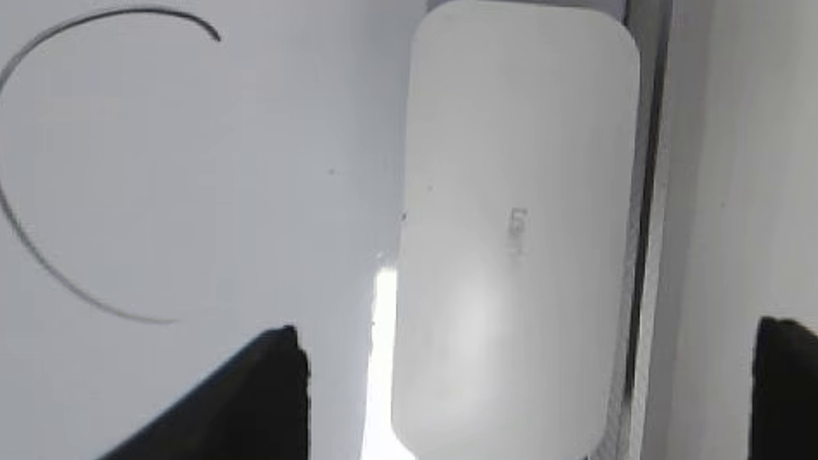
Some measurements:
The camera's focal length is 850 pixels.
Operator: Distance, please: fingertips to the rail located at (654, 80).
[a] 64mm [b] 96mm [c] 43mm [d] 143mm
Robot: d
